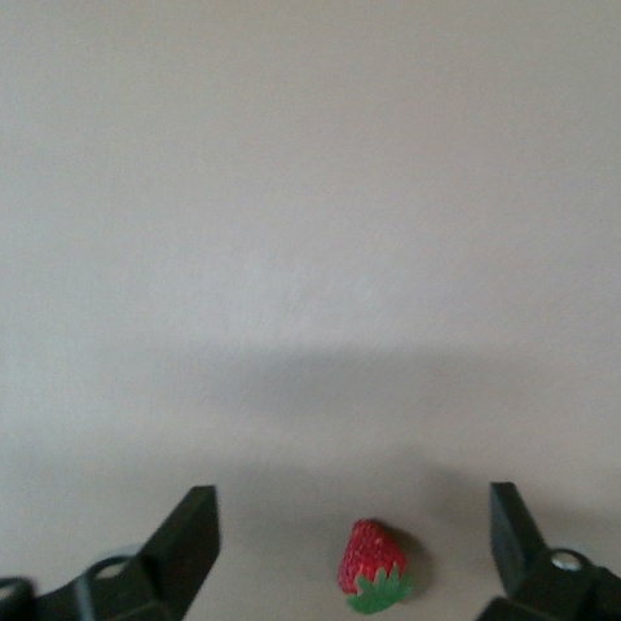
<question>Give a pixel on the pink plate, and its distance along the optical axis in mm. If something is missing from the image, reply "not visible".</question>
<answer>not visible</answer>
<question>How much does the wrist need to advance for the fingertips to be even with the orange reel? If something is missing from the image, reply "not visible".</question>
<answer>not visible</answer>
<question>As the gripper's camera sees it, which way, up or down, to aim at the strawberry located at [374, 567]? If something is missing from the image, reply "not visible".</question>
<answer>down</answer>
